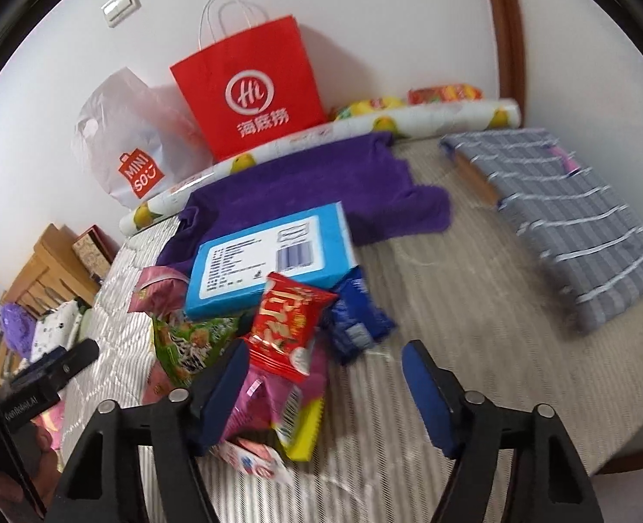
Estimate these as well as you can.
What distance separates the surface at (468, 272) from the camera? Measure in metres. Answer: 0.227 m
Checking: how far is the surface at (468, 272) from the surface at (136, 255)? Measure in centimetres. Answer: 54.9 cm
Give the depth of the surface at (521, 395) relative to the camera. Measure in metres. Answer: 0.140 m
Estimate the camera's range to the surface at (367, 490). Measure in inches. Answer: 5.2 in
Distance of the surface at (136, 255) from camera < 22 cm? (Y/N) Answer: N
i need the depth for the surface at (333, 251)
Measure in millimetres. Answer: 208 mm
